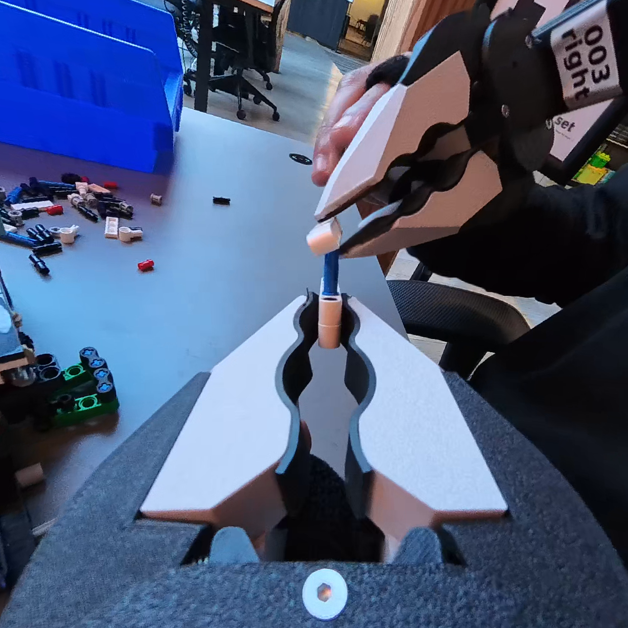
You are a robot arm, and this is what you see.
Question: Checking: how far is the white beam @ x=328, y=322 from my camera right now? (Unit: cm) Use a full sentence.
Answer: The z-distance from the camera to the white beam @ x=328, y=322 is 11.9 cm.

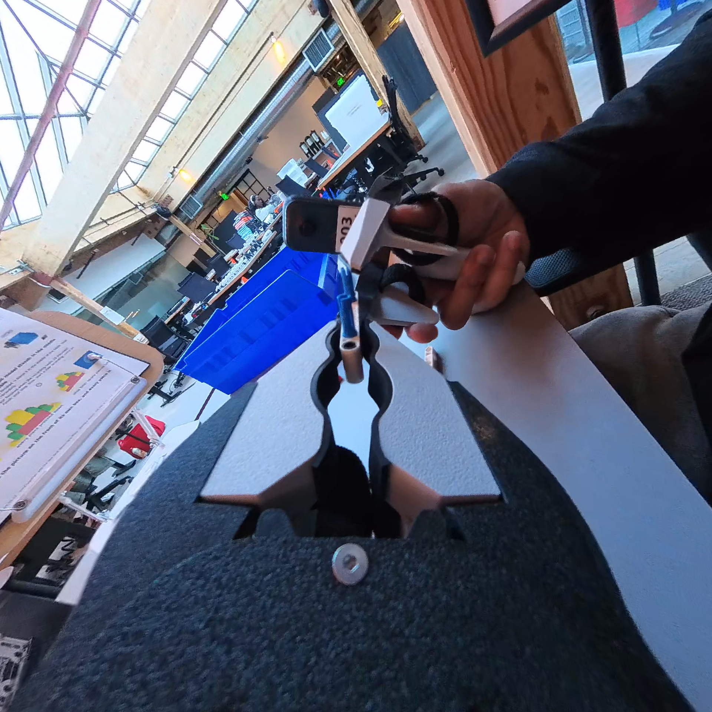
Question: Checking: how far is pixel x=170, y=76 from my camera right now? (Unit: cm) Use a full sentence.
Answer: The z-distance from the camera to pixel x=170, y=76 is 382.7 cm.

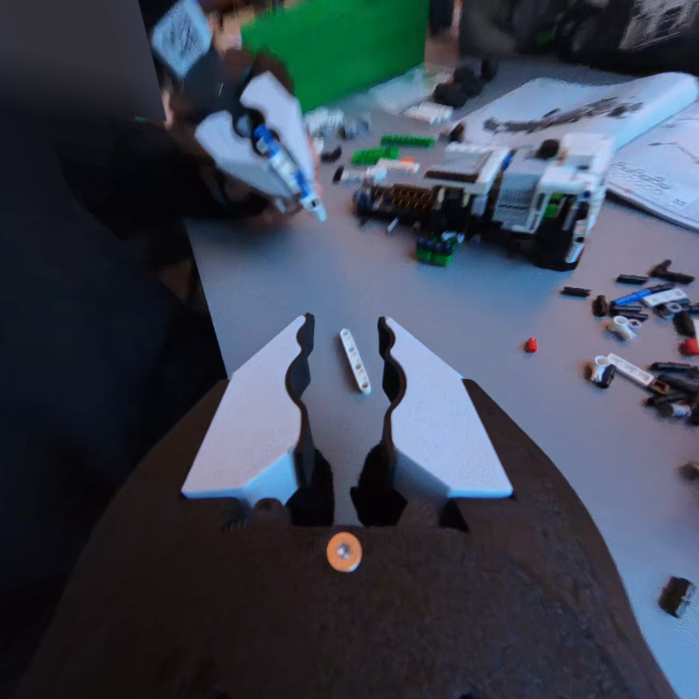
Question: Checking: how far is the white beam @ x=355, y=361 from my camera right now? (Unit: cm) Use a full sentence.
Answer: The z-distance from the camera to the white beam @ x=355, y=361 is 21.6 cm.

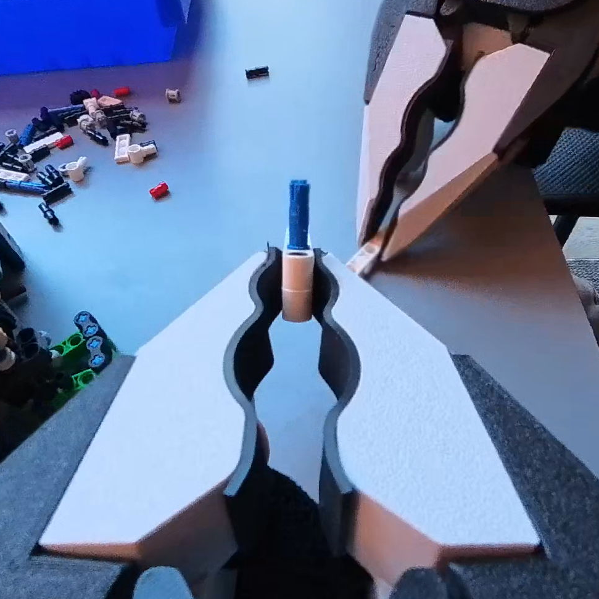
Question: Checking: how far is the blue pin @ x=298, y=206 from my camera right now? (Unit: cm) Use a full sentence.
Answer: The z-distance from the camera to the blue pin @ x=298, y=206 is 12.1 cm.

